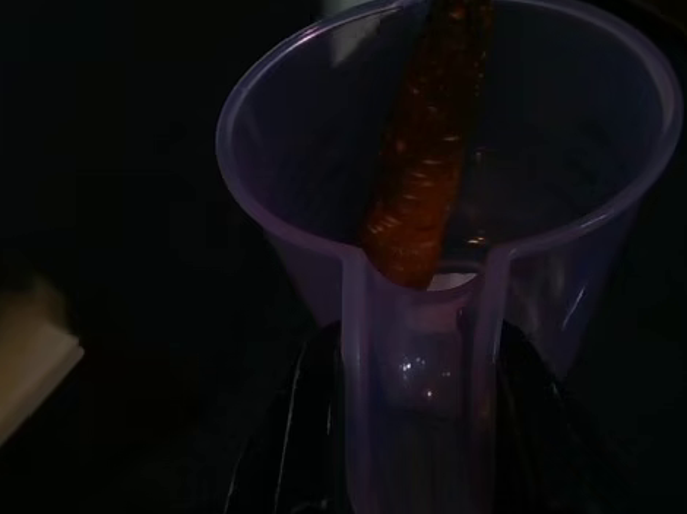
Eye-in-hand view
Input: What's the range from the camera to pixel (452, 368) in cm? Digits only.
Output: 9.1
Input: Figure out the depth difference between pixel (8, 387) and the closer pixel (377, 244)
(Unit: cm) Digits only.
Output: 47.1
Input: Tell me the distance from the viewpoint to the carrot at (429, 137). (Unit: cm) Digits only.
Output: 10.6
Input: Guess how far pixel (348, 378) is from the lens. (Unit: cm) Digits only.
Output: 8.6
